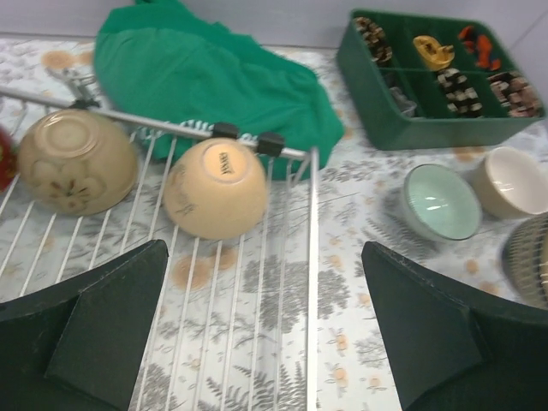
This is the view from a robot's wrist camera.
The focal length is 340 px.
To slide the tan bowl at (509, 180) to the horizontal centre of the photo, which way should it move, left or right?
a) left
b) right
a
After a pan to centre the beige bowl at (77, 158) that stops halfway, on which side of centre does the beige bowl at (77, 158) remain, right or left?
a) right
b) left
b
